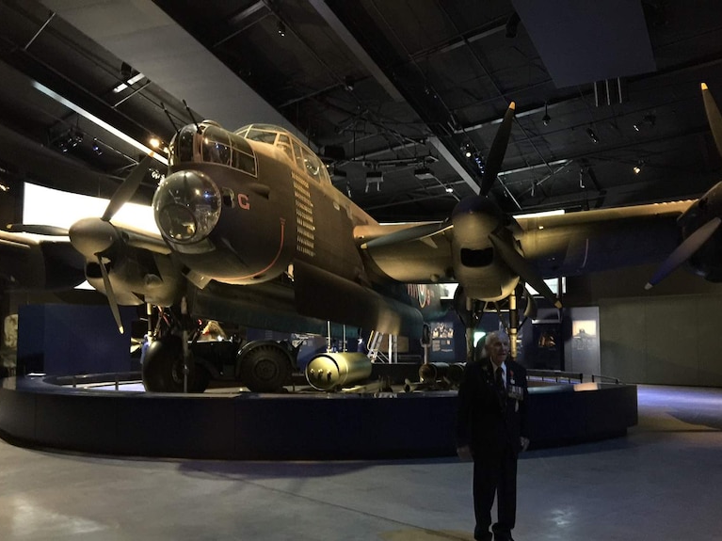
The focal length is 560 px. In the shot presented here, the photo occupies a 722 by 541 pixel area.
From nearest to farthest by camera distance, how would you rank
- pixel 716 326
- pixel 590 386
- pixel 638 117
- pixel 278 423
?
pixel 278 423
pixel 590 386
pixel 638 117
pixel 716 326

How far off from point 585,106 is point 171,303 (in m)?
14.8

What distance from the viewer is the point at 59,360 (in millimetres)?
18476

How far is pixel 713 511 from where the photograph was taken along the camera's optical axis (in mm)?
5638

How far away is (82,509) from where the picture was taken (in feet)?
18.4

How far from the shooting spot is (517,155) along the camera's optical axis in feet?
77.3

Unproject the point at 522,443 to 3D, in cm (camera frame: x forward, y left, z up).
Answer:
(461, -133, -142)

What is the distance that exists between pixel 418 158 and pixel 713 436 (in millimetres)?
14462

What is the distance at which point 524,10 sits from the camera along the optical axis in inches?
477

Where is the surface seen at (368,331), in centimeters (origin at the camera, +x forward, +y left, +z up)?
(1347, -18, -147)

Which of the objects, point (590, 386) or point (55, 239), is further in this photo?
point (55, 239)

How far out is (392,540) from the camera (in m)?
4.69

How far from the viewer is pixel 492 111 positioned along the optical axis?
1937cm

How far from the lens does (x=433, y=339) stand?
28747 mm

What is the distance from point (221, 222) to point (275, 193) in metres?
1.39

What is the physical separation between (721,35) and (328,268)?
12026mm

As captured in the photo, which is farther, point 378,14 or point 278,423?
point 378,14

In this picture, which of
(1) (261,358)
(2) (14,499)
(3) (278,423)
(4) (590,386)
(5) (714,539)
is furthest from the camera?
(1) (261,358)

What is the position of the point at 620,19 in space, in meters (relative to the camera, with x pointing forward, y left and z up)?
(12.42, -5.74, 5.56)

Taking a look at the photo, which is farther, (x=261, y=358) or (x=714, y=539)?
(x=261, y=358)

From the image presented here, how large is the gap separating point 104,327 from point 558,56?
16750 mm

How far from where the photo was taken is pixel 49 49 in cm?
1565

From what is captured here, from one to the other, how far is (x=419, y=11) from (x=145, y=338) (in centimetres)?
1585
